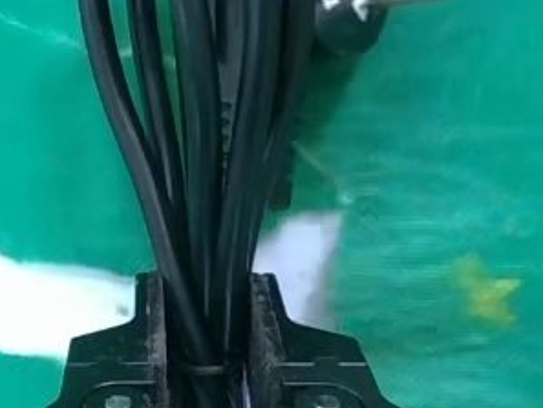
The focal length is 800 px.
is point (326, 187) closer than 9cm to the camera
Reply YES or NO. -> NO
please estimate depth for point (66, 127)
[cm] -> about 19.7cm
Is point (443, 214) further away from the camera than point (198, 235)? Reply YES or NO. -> YES
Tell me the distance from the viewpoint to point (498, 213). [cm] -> about 19.2cm
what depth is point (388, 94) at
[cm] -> about 19.2cm
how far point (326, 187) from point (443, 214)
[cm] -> about 2.8cm
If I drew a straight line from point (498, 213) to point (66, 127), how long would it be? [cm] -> about 10.5cm
